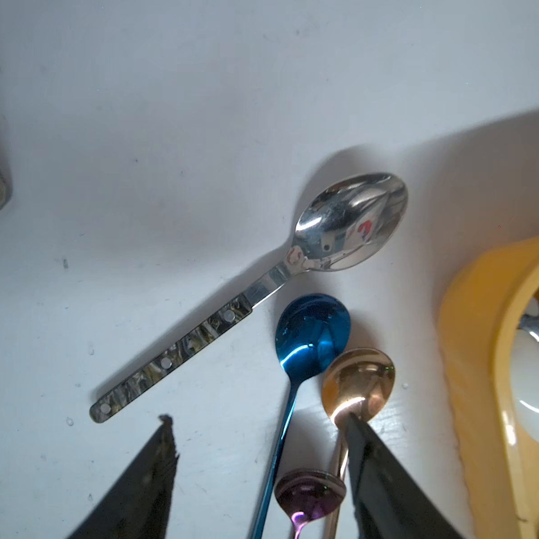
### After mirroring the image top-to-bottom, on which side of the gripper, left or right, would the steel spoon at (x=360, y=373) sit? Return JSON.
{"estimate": "right"}

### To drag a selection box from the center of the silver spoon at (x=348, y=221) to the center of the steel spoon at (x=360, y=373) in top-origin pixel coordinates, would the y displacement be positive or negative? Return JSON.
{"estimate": "positive"}

